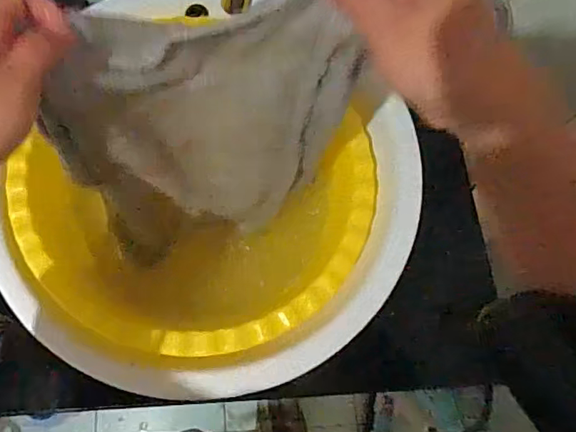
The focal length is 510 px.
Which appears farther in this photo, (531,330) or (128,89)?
(531,330)

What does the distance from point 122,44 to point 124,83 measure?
2.4 centimetres

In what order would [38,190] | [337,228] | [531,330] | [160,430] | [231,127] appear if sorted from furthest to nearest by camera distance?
[160,430] → [337,228] → [38,190] → [231,127] → [531,330]

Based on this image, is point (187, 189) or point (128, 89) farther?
point (187, 189)

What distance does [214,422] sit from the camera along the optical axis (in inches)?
46.94

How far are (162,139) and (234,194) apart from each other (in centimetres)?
11.7

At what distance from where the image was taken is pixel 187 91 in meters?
0.361

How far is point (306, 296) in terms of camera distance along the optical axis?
0.480 metres

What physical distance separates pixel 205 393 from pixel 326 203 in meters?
0.226

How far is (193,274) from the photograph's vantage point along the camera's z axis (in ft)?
1.712

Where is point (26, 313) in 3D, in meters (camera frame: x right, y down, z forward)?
(-0.243, 0.091, 0.449)

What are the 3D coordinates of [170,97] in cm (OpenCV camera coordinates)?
(-8.5, -8.6, 35.4)

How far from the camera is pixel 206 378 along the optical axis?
0.463 m

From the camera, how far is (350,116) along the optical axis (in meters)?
0.548

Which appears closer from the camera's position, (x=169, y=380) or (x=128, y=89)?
(x=128, y=89)

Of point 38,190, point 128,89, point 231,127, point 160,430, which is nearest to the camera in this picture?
point 128,89

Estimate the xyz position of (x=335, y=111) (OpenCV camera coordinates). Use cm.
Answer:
(3.0, -7.0, 34.2)

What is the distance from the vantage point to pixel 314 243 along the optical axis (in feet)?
1.791

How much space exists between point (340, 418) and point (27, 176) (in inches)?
37.78

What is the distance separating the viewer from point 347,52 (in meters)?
0.291

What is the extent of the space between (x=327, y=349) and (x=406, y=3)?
334 mm

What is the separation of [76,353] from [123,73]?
10.31 inches

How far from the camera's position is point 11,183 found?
457mm
